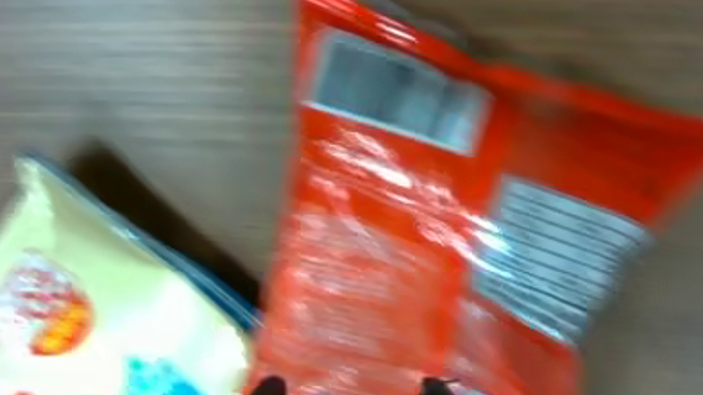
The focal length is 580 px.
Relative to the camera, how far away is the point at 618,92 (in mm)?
163

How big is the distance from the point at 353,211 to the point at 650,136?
88 mm

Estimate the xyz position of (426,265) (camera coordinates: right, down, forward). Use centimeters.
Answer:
(2.2, 2.0, 17.0)

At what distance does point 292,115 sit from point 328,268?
0.049 meters

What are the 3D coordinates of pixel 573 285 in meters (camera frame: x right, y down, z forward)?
(0.066, 0.026, 0.172)

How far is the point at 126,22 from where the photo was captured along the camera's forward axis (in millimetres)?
185

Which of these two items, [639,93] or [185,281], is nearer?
[639,93]

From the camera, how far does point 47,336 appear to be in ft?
0.663

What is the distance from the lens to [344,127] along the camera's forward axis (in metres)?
0.165

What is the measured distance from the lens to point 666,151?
164 millimetres

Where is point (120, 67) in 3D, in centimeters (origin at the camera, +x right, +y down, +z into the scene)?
(-7.6, -4.3, 18.9)

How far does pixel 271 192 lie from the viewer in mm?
192

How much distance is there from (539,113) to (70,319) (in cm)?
16.8

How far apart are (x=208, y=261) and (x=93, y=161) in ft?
0.173

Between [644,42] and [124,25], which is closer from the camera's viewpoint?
[644,42]

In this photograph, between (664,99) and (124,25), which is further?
(124,25)

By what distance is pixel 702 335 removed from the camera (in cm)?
17.7

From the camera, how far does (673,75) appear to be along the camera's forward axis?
159 mm

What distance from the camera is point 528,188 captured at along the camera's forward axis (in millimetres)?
163

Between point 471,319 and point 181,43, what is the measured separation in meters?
0.124

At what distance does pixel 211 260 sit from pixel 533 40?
0.126 metres
